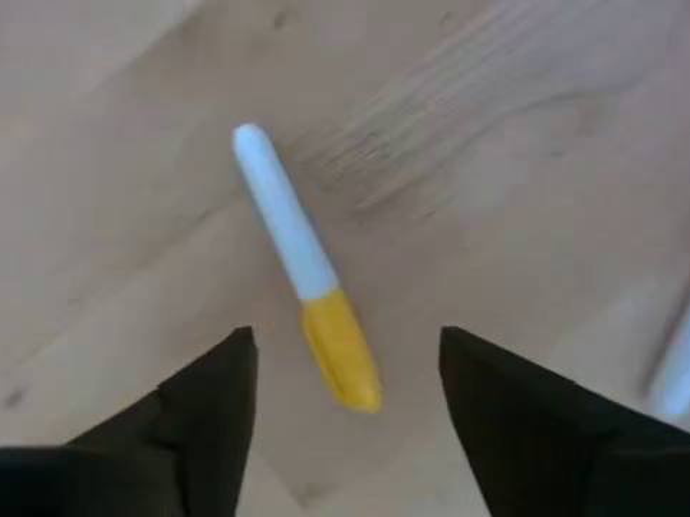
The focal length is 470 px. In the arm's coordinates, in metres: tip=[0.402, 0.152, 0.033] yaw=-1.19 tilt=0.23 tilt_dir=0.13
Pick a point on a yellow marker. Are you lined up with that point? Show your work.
Yellow marker: pixel (305, 269)
Going straight down, the gripper lands at: (333, 320)
Offset right in the picture ≈ -0.007 m
Offset up in the picture ≈ 0.015 m
Picture right, in the arm's axes = (cos(yaw), sin(yaw)) = (cos(-1.19), sin(-1.19)) = (0.372, -0.928)
Picture up, in the arm's axes = (-sin(yaw), cos(yaw)) = (0.928, 0.372)
Move = offset right · picture right + offset up · picture up = -0.007 · (0.372, -0.928) + 0.015 · (0.928, 0.372) = (0.011, 0.012) m
Target = tip + move = (0.402, 0.152) + (0.011, 0.012) = (0.413, 0.164) m
Length of the move = √(0.011² + 0.012²) = 0.016 m
Lined up (within 0.02 m)? 0.016 < 0.02, so yes
